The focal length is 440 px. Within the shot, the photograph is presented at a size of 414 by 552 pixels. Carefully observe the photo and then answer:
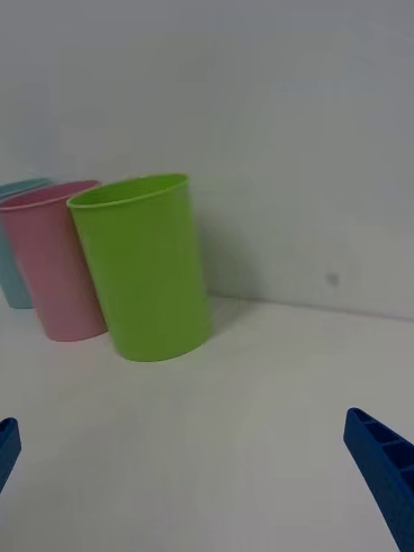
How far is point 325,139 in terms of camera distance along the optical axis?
526 millimetres

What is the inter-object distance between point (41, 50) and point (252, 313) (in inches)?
21.07

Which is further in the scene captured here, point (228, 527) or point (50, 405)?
point (50, 405)

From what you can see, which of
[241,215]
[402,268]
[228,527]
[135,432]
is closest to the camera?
[228,527]

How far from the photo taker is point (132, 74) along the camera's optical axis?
0.63m

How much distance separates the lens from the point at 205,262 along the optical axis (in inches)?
28.12

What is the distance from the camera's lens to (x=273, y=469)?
38.7 centimetres

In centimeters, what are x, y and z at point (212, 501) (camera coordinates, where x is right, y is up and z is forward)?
(0.4, -19.2, 36.5)

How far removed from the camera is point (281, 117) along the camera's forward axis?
54.4 cm

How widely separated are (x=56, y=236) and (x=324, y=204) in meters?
0.34

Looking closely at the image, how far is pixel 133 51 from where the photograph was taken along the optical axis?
0.61 metres

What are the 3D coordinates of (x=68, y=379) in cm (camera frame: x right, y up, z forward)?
(-18.3, -13.7, 56.7)

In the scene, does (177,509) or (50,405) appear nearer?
(177,509)

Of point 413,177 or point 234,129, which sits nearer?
point 413,177

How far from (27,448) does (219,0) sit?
0.55m

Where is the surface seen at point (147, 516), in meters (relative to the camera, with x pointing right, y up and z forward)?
(-0.050, -0.205, 0.361)

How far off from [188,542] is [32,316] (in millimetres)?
539

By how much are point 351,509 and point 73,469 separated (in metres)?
0.26

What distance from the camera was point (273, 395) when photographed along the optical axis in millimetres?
476

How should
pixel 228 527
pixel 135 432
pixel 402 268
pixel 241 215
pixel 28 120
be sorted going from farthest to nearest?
1. pixel 28 120
2. pixel 241 215
3. pixel 402 268
4. pixel 135 432
5. pixel 228 527

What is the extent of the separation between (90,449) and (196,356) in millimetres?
184

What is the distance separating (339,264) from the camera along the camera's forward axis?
0.59 meters

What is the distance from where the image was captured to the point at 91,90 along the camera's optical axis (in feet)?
2.25
